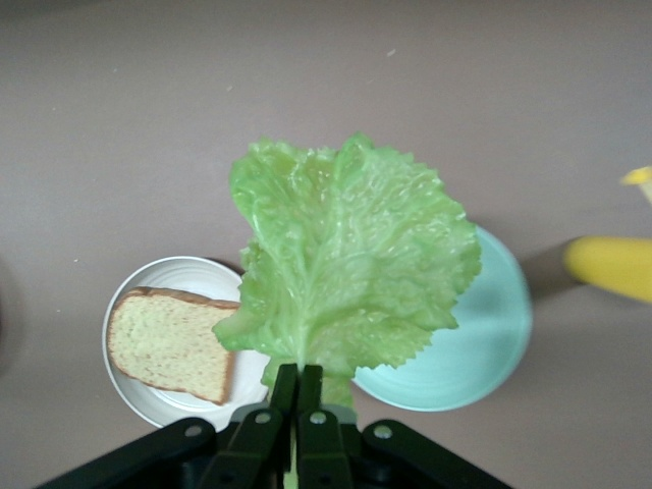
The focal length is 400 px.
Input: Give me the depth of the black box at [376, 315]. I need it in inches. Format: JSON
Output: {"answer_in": null}
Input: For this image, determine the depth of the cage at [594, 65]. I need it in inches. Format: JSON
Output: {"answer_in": null}
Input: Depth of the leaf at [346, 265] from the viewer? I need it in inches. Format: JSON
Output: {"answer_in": 6.2}
